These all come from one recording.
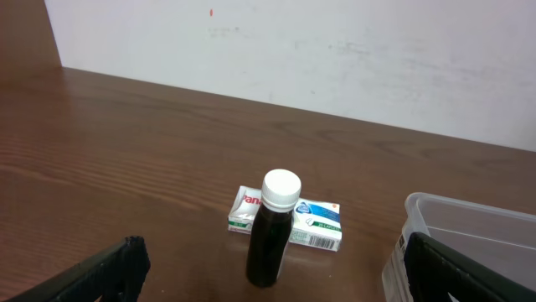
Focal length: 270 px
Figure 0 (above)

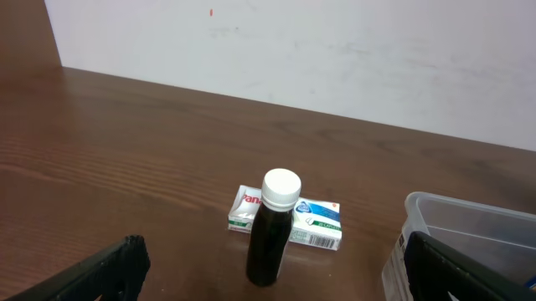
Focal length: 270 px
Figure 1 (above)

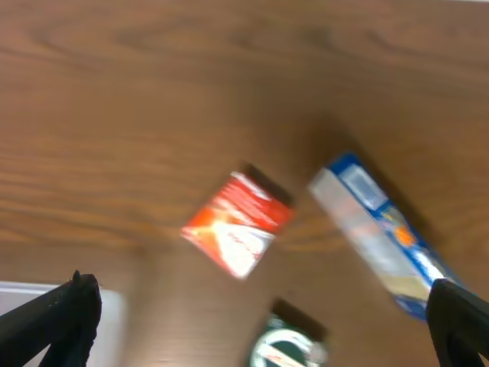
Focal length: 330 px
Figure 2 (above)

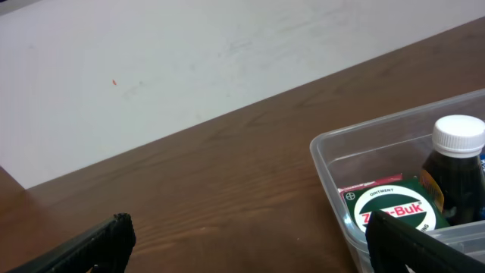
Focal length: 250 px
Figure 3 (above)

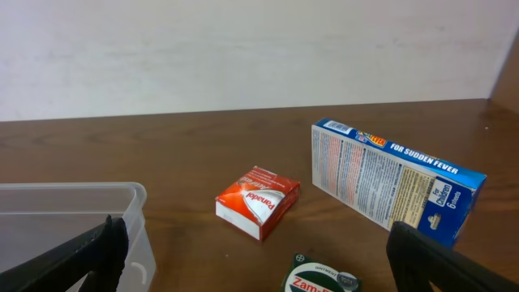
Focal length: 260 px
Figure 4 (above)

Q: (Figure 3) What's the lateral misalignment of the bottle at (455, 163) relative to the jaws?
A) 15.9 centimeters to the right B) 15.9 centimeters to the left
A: A
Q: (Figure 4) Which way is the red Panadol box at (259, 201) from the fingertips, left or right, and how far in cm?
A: 0.1 centimeters to the right
